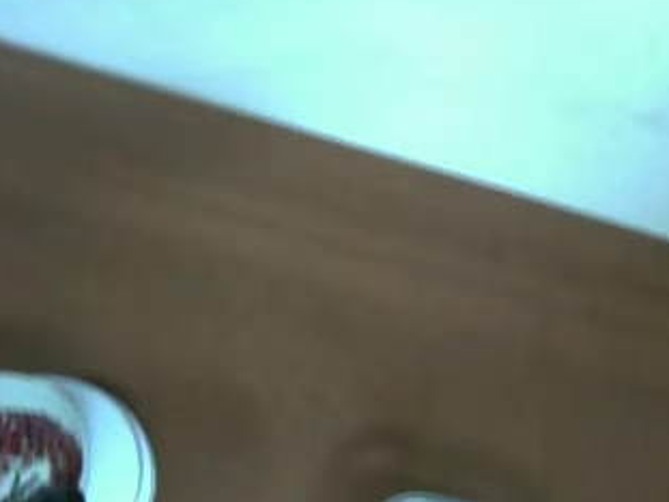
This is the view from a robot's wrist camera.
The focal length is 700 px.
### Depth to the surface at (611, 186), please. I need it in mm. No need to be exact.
~604 millimeters

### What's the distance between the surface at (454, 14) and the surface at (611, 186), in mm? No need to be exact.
~216 millimeters

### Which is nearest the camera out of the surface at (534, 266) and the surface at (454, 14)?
the surface at (454, 14)

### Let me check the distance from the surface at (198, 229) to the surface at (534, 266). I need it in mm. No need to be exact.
~295 millimeters

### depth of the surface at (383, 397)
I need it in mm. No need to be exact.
~545 millimeters

